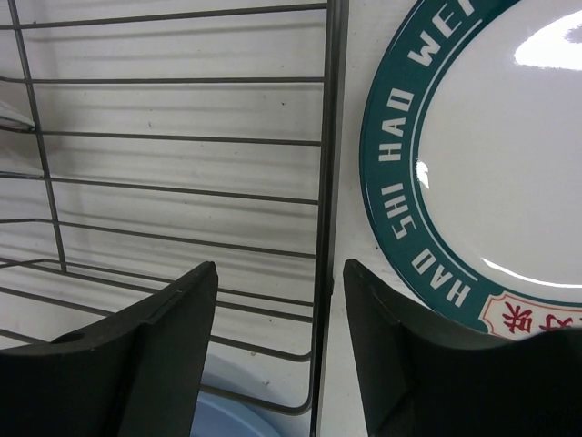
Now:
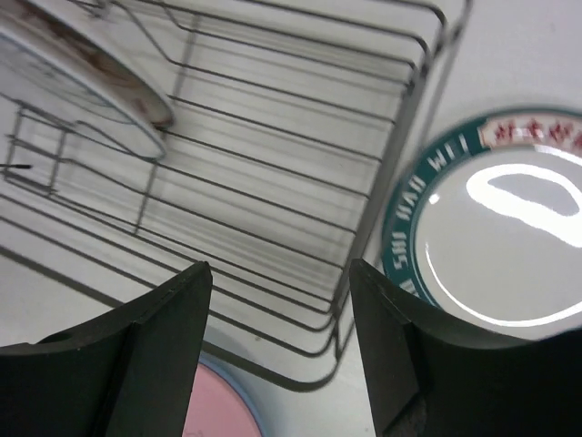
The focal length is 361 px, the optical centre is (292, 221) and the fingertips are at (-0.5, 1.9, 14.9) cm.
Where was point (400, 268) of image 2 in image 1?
[405, 235]
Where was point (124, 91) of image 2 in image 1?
out of view
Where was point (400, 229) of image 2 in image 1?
[392, 179]
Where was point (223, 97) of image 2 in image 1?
[101, 56]
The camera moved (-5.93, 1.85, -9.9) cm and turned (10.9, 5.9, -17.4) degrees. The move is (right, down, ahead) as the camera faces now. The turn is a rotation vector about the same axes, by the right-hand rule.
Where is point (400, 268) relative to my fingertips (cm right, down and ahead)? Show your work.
Same point in image 1: (405, 235)
Lens distortion: small
Corrected for the turn = (405, 235) rotated by (-10.9, -5.9, 17.4) degrees = (349, 331)
Shift in y = 331 − 268 = 63 px
Pixels from centre = 331 − 221 = 110 px
Depth = (focal length × move down − pixels from centre × move ahead) / shift = (361 × 1.85 − 110 × (-9.9)) / 63 = (667.85 − (-1089)) / 63 = 1756.85 / 63 = 27.9 cm
Right of the camera = (x − centre x) × depth / focal length = (400 − 292) × 27.9 / 361 = 8.3 cm
Down from the camera = (y − centre y) × depth / focal length = (268 − 221) × 27.9 / 361 = 3.6 cm
Offset = (right, down, depth) − fingertips = (8.3, 3.6, 27.9) − (-0.5, 1.9, 14.9) = (8.8, 1.7, 13.0) cm
Between the fingers? no
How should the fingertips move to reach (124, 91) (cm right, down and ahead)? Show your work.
Same point in image 1: out of view, so can't triangulate
Depth by eye ≈ 25.3 cm
Right of the camera ≈ -11.9 cm
Down from the camera ≈ -9.2 cm
Offset = (right, down, depth) − fingertips = (-11.9, -9.2, 25.3) − (-0.5, 1.9, 14.9) = (-11.4, -11.1, 10.4) cm
Between the fingers? no
